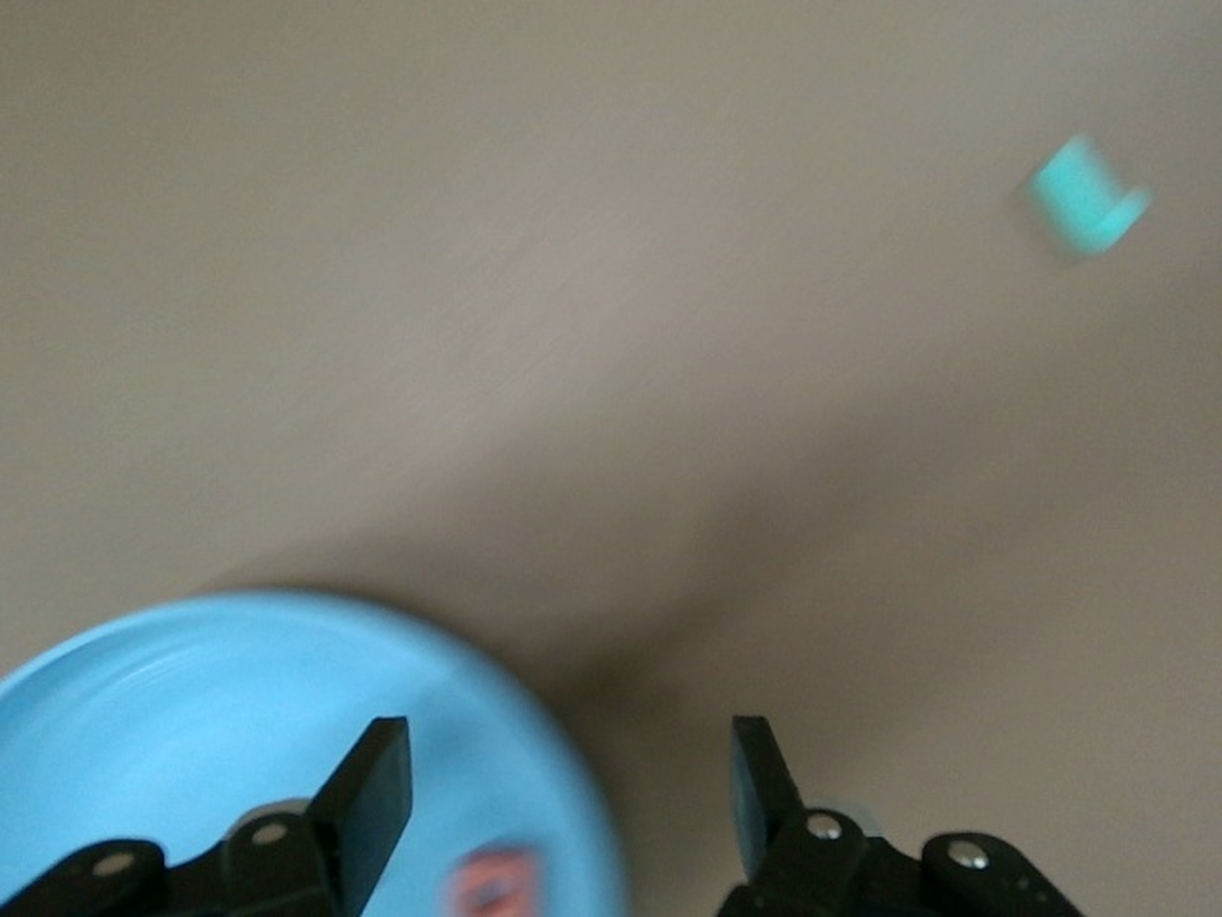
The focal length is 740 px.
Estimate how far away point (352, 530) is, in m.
0.223
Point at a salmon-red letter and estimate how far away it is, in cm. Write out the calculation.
Pixel: (497, 885)
Edges: (449, 881), (539, 881)
Size in the image = 539 - 449 = 90 px
Physical size ~ 2.8 cm
Distance from the camera = focal length * physical size / size in the image = 740 * 2.8 / 90 = 23.0 cm
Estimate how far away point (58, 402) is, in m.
0.215
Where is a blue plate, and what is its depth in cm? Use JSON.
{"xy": [174, 707], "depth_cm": 21.5}
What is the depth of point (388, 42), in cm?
21.6
